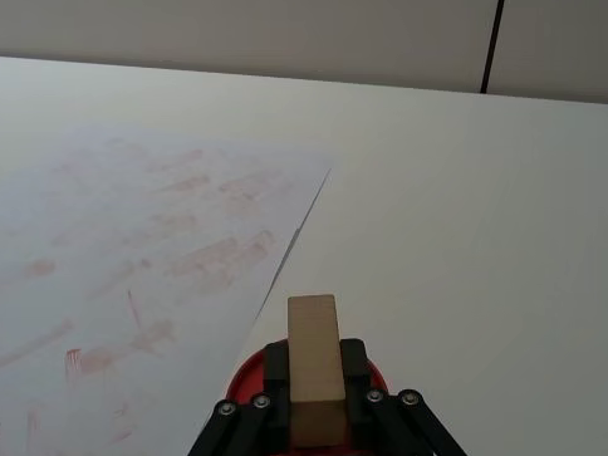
**Tell me how far into the scene the stamp located at column 313, row 353 sits, measured from the camera. (Unit: cm)**
16.9 cm

**If I'm looking through this camera, how far away is pixel column 118, row 48? (Unit: cm)**
45.3 cm

**How far is it from the stamp located at column 313, row 353 over to pixel column 441, row 292? (Unit: cm)**
9.9 cm

**Please tell me the depth of pixel column 261, row 428 as seen from the camera. (Unit: cm)**
14.1 cm

**What distance separates pixel column 441, row 292 from the camera? (Unit: cm)**
24.3 cm

**From the camera, how far is pixel column 69, row 98? (Unit: cm)**
41.3 cm

**How far away does pixel column 113, row 184 sit from the point where this was shot? (Unit: cm)**
32.0 cm

